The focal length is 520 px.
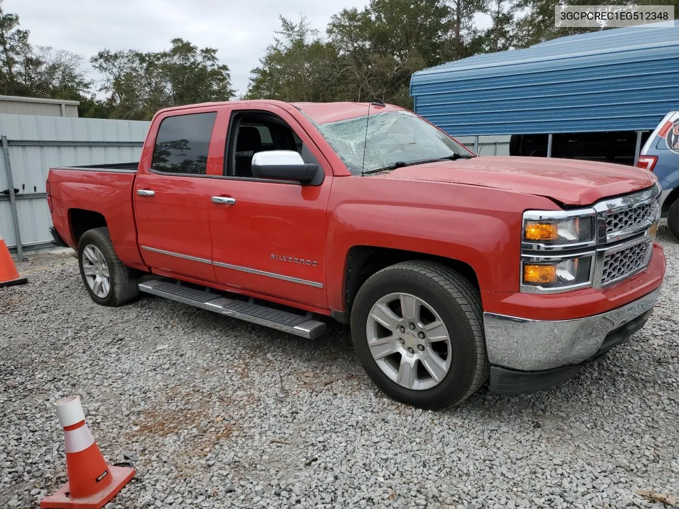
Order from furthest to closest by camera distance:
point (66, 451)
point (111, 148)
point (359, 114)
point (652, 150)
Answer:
point (111, 148)
point (652, 150)
point (359, 114)
point (66, 451)

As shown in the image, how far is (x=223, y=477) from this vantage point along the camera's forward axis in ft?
8.45

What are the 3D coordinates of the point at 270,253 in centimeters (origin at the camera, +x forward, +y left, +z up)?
(359, 48, 1)

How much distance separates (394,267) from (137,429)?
179 centimetres

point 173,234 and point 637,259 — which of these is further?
point 173,234

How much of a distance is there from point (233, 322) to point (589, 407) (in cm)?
299

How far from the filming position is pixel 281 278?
357 centimetres

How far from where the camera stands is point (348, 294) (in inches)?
130

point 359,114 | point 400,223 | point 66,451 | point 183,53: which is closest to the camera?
point 66,451

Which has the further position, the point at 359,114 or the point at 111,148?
the point at 111,148

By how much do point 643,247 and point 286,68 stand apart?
33.9m

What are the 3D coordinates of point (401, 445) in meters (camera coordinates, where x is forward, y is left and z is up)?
(2.76, -0.33, -1.02)

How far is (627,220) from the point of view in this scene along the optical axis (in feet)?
9.01

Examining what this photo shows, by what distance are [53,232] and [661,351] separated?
602 cm

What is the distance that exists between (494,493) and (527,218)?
129 cm

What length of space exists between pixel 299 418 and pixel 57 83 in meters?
48.7

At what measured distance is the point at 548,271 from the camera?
8.16 feet

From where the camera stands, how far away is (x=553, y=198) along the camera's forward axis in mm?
2477

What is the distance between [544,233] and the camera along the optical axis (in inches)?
96.3

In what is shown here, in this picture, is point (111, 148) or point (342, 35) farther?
point (342, 35)

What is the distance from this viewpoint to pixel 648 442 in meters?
2.70

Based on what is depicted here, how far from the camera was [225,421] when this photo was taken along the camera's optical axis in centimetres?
308

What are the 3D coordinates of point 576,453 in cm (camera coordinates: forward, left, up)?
(264, -121, -102)
